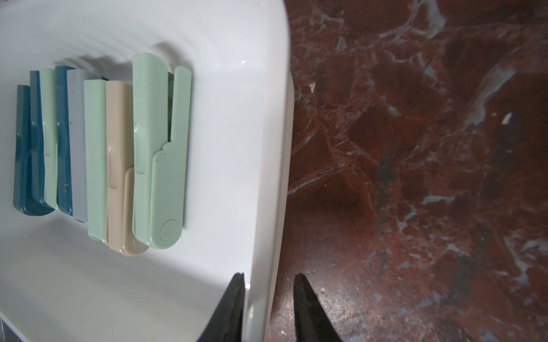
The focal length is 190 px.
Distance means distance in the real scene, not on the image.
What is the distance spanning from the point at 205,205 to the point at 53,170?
0.177 m

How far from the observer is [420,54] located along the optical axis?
0.111 m

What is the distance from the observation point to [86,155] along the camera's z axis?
17.4cm

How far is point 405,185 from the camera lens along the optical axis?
0.117 m

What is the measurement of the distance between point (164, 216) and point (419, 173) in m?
0.184

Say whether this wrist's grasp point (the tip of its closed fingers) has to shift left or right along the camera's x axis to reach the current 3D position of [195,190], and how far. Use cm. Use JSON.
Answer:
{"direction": "left", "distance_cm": 6.5}

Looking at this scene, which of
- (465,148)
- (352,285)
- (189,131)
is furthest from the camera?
(189,131)

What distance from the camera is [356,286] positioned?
130 mm

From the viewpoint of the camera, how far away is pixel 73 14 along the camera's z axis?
0.427ft

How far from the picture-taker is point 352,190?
0.128 meters

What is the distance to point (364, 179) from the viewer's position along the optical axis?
12.5cm

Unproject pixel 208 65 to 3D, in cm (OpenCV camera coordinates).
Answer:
(-4.7, -7.9, 15.3)

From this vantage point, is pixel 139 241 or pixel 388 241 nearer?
pixel 388 241

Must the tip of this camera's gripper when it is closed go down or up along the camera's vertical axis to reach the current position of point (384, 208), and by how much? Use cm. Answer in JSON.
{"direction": "up", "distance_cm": 2.9}

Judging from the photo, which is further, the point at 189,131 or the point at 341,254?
the point at 189,131

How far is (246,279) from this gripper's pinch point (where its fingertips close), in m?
0.071

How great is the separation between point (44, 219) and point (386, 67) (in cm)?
40.6

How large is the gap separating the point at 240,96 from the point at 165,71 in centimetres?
5.9

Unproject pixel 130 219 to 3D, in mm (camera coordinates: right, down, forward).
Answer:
(-117, 38, 164)

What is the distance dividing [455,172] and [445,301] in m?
0.071

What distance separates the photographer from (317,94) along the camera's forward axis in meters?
0.133

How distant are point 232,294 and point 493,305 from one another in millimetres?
141

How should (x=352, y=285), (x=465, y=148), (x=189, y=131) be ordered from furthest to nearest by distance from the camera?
(x=189, y=131), (x=352, y=285), (x=465, y=148)

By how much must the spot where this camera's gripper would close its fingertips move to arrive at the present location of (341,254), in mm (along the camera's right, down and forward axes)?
(50, 3, 38)

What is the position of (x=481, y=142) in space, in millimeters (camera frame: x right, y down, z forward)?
(115, -15, 103)

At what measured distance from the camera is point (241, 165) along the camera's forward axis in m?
0.152

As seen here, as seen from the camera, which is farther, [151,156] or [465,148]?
[151,156]
